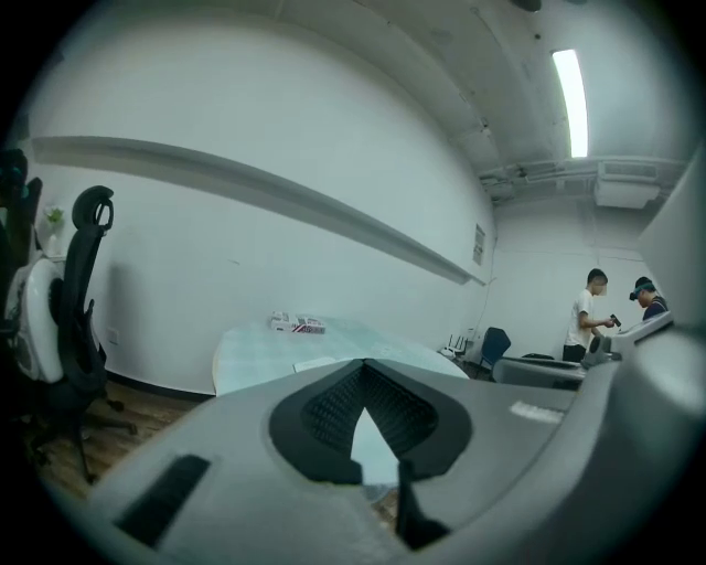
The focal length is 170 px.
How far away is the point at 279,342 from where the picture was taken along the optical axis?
0.584 metres

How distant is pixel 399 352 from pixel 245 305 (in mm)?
897

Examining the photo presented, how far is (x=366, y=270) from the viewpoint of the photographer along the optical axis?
129.5cm

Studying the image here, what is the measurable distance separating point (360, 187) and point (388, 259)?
0.643m

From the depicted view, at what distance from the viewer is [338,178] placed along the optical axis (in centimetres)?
92.3

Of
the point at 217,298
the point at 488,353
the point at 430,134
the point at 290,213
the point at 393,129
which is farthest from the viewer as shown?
the point at 488,353

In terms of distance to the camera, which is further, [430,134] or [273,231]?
[430,134]

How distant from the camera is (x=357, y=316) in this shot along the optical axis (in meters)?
1.292

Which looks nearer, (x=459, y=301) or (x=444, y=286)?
(x=444, y=286)

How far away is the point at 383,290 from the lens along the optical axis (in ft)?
4.593

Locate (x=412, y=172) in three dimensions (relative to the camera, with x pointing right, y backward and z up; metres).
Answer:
(0.479, -1.225, 0.916)

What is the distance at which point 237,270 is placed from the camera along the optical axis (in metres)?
0.840

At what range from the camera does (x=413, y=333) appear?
1.687m

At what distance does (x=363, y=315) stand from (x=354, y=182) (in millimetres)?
973

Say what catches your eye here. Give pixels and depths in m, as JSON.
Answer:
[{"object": "notebook", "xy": [317, 361], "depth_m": 0.526}]

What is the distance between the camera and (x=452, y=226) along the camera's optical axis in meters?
1.624

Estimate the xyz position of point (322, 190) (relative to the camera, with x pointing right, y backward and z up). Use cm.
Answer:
(-19.0, -88.7, 52.6)

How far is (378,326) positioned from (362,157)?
132.5cm
